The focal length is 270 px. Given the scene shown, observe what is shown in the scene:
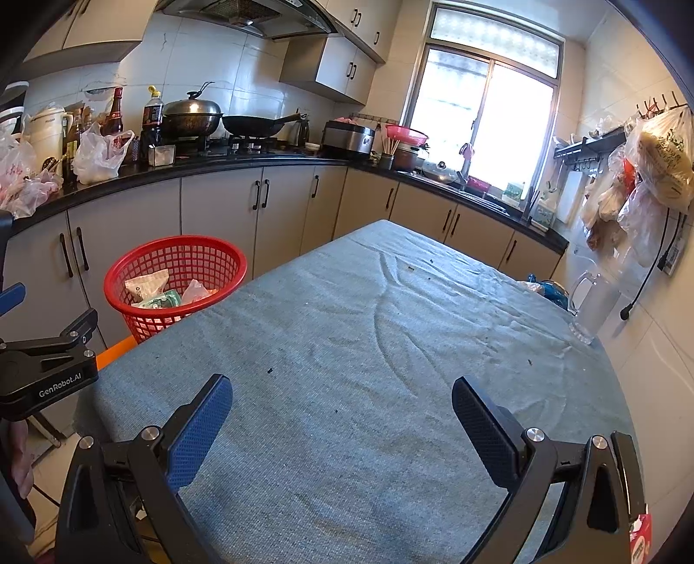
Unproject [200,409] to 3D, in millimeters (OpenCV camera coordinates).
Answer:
(-49, 38, 76)

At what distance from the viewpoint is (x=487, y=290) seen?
0.479 metres

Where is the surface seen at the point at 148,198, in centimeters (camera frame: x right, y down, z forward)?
(-57.8, -30.1, 59.9)

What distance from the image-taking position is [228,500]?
0.118 meters

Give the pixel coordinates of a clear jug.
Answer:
(597,306)

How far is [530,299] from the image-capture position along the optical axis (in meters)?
0.517

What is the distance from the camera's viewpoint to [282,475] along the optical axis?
14.5 cm

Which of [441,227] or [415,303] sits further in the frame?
[441,227]

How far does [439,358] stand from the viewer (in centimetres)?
28.5

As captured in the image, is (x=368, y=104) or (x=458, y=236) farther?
(x=368, y=104)

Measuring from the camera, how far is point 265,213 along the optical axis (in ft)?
3.721

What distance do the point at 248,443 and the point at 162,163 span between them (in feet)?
2.796

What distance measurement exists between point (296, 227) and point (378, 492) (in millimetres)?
1393

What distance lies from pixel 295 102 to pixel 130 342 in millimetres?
1878

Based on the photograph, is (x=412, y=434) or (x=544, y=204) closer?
(x=412, y=434)

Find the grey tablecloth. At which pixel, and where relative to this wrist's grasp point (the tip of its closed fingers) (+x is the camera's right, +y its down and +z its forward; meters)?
[369,339], offset (0.029, 0.007, 0.157)

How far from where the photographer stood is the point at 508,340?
1.149ft

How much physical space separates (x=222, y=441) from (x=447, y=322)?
1.021 feet

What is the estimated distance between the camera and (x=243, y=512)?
0.114 metres
